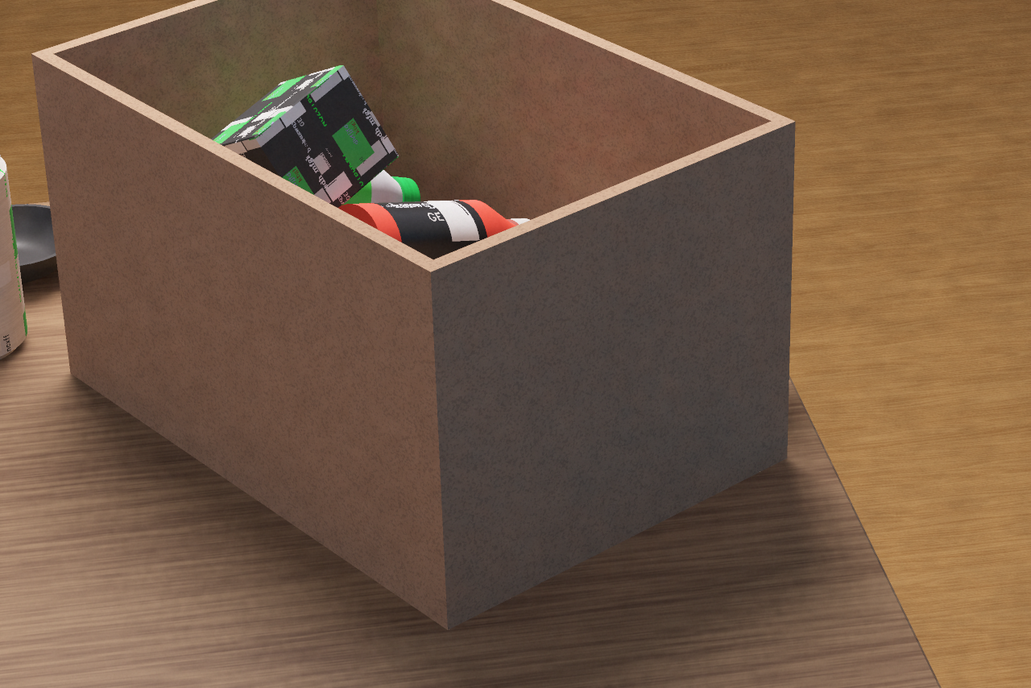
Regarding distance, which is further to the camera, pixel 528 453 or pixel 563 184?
pixel 563 184

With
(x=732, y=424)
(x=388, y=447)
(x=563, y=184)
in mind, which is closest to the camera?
(x=388, y=447)

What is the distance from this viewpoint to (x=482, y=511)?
149.3 centimetres

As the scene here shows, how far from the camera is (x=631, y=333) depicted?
1.520m

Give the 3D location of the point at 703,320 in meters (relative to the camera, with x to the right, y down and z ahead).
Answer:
(0.105, -0.013, 1.556)

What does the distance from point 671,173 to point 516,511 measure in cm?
20.1

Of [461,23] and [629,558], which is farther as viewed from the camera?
[461,23]

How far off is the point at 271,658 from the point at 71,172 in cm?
35.2

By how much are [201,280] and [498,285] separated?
0.229 metres

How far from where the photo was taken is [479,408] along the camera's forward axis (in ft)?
4.797

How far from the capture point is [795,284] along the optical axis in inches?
138.56

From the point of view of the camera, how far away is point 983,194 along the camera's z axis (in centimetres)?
372.6

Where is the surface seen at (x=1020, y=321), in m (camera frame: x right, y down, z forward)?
(0.620, -0.027, 3.420)

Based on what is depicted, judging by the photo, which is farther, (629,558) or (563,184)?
(563,184)

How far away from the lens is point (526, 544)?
1.527 metres

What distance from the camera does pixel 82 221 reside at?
1.681 meters

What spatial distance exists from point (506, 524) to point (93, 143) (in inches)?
13.73

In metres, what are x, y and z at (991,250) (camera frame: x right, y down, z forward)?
(0.613, -0.121, 3.587)

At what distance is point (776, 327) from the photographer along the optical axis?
160.1cm

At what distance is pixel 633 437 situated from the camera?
1553 millimetres

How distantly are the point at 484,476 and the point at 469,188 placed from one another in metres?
0.358

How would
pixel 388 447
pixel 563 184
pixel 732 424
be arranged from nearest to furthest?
pixel 388 447 → pixel 732 424 → pixel 563 184

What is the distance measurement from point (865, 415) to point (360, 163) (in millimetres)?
1726
